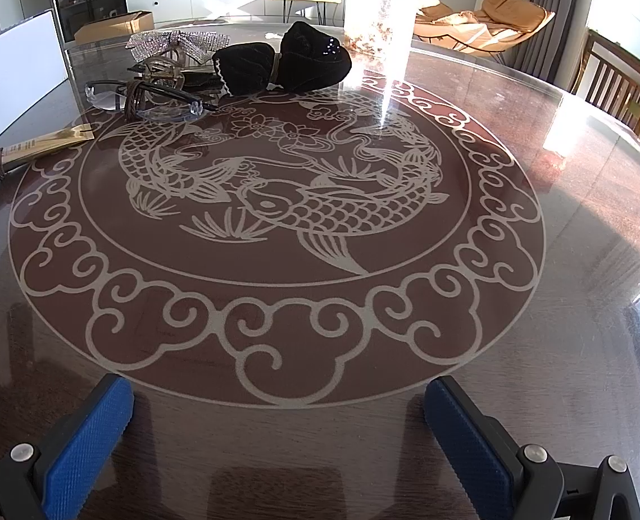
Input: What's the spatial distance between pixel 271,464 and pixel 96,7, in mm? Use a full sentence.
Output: The actual distance between pixel 271,464 and pixel 96,7 is close to 3638 millimetres.
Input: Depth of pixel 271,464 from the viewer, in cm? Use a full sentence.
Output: In this image, the depth of pixel 271,464 is roughly 9.6 centimetres.
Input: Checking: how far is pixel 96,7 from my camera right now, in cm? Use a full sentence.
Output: The camera sees pixel 96,7 at a depth of 201.4 centimetres.
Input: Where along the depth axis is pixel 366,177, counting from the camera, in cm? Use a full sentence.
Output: Measured from the camera, pixel 366,177 is 19.2 centimetres away.
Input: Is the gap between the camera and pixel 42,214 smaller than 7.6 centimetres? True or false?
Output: False.
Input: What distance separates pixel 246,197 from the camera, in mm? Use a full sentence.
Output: The distance between the lens and pixel 246,197 is 172 millimetres.
